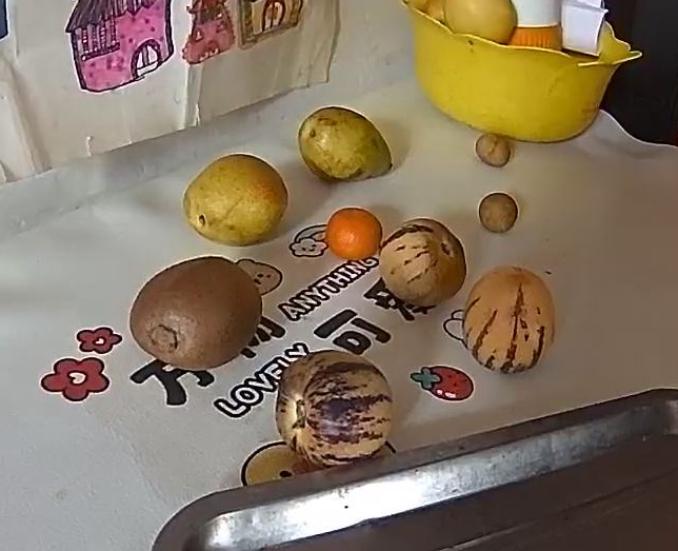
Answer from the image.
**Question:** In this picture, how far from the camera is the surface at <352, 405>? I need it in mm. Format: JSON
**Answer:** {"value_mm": 302}

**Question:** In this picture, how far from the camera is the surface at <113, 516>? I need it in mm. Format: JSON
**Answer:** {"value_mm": 288}

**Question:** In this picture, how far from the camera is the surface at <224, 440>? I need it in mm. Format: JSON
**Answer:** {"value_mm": 335}

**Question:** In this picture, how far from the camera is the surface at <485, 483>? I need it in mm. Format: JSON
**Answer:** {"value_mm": 326}

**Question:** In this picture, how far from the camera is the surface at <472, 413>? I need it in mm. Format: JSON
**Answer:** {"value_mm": 376}

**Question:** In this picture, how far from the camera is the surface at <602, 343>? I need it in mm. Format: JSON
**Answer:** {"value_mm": 443}

